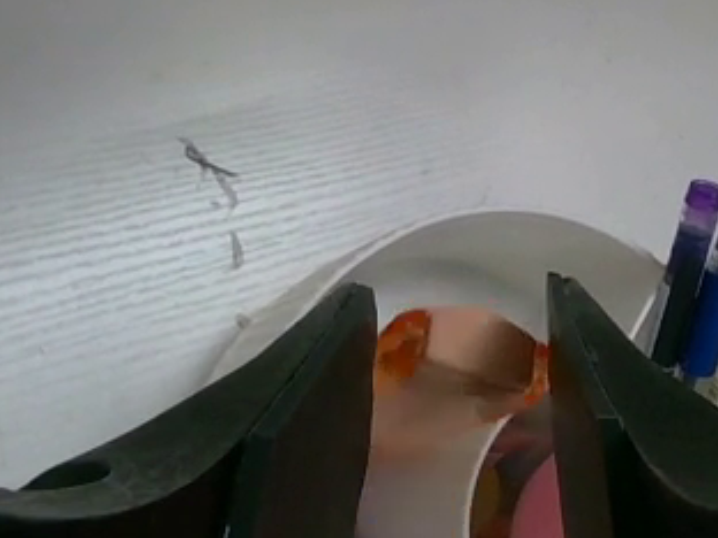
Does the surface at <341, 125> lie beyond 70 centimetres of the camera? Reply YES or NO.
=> NO.
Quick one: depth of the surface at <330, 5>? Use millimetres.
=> About 322 millimetres.
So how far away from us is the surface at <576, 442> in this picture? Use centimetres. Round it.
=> About 9 centimetres.
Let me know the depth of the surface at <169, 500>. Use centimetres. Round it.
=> About 7 centimetres.
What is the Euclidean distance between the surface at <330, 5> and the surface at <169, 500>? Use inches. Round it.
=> About 11 inches.
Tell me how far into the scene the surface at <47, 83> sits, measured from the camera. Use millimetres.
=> About 287 millimetres.
